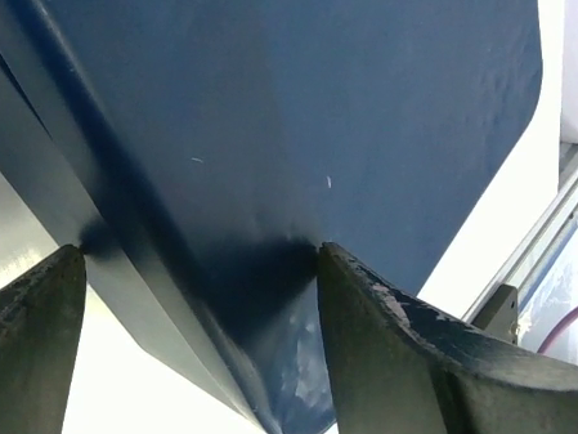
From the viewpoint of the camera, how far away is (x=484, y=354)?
83 millimetres

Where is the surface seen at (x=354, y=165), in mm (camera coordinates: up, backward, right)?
(13, -145, 16)

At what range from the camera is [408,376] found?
0.086 m

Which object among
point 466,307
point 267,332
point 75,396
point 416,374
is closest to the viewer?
point 416,374

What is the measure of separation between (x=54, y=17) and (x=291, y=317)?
8.9cm

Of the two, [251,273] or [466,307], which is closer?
[251,273]

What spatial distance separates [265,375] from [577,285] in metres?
0.572

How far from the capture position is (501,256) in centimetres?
44.8

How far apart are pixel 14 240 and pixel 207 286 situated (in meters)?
0.066

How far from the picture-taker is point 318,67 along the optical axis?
0.416ft

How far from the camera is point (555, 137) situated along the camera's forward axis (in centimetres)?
48.4

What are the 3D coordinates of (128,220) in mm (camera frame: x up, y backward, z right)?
(-1, -103, -31)

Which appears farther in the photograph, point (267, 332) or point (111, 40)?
point (267, 332)

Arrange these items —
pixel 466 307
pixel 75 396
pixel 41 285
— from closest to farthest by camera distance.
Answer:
1. pixel 41 285
2. pixel 75 396
3. pixel 466 307

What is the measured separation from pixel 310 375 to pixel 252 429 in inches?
4.56

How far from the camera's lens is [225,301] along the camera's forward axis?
0.393ft

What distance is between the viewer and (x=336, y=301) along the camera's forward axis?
0.418ft

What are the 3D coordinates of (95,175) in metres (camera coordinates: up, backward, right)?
(0.007, -0.096, -0.035)

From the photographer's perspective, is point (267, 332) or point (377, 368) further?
point (267, 332)

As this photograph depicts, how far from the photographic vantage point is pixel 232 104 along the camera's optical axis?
0.109 metres

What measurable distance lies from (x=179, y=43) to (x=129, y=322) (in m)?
0.097

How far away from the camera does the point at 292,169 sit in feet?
0.417
